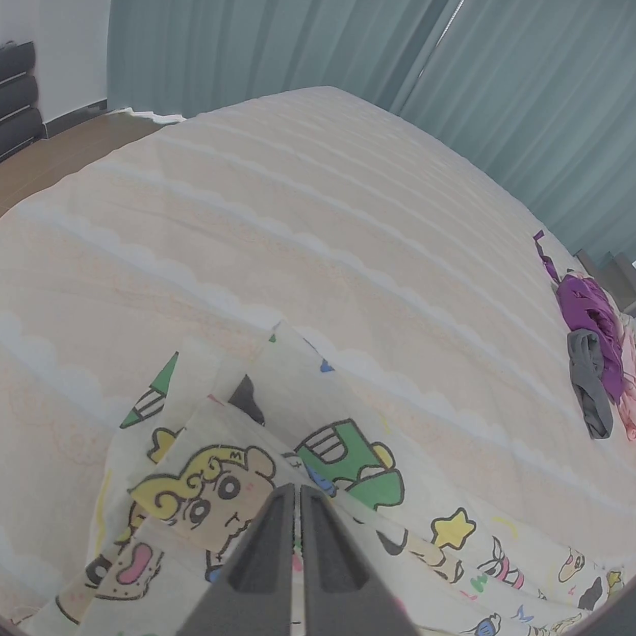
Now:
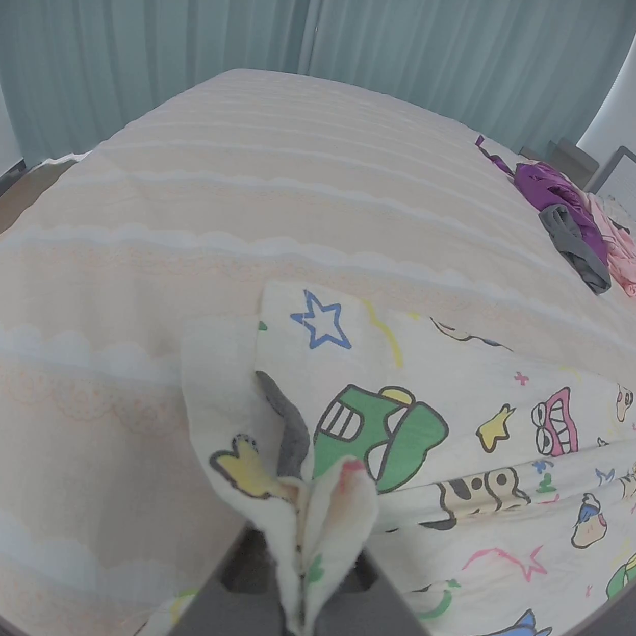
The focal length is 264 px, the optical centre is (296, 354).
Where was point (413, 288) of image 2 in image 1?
[383, 404]
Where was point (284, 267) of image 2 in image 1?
[258, 343]
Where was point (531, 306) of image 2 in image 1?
[511, 448]
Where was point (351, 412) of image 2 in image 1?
moved
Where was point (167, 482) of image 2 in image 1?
[76, 510]
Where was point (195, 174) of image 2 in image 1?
[226, 202]
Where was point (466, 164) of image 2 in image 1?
[514, 261]
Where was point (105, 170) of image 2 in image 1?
[150, 166]
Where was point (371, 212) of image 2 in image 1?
[381, 301]
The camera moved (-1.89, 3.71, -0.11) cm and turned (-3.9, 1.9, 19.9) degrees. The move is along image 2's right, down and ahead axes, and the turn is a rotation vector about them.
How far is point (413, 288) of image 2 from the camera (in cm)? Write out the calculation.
Match in image 1: (383, 404)
Lens distortion: too large to triangulate
Estimated depth ~ 13.7 cm
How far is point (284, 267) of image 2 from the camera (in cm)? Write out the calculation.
Match in image 1: (258, 343)
Lens distortion: small
With the camera's turn undone = (258, 343) rotated by (3.9, -1.9, -19.9) degrees = (244, 340)
Shift in y = 340 - 267 = 73 px
Pixels from centre = 340 - 354 = -14 px
Depth = (focal length * move down - pixels from centre * move ahead) / shift = (264 * 3.71 - (-14) * (-0.11)) / 73 = (979.44 - 1.54) / 73 = 977.9 / 73 = 13.4 cm
